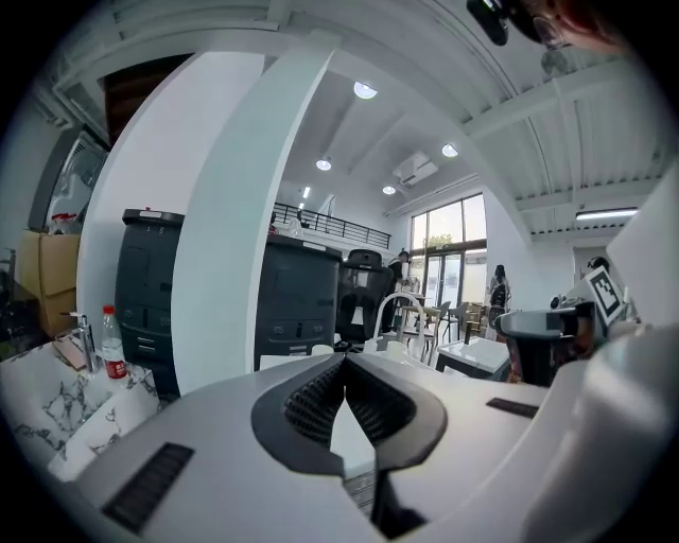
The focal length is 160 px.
[request] Please give distance of the spot at pixel (x=357, y=170) from the spot at pixel (x=373, y=259). Use feet. Roughly is fine. Number only.
[reply] 19
[request] I'd like the distance from the camera to the spot at pixel (x=282, y=209). Use feet. Roughly is fine. Number only.
[reply] 18
[request] Please verify whether the lens is less than 11 ft from the spot at pixel (x=357, y=170). Reply YES or NO.
[reply] NO
[request] Which one's nearer, the spot at pixel (x=373, y=259) or the spot at pixel (x=249, y=340)?
[reply] spot at pixel (x=249, y=340)
[request] What depth would a depth sensor at the camera report for the spot at pixel (x=359, y=240), in feet? Roughly is fine. Number only.
[reply] 22
[request] Do you think the spot at pixel (x=470, y=232) or the spot at pixel (x=369, y=231) is closer to the camera?
[reply] spot at pixel (x=470, y=232)
[request] How far apart are the spot at pixel (x=249, y=340) and the spot at pixel (x=282, y=209) in real space, point to point, in feet? Roughly is fine. Number only.
[reply] 20
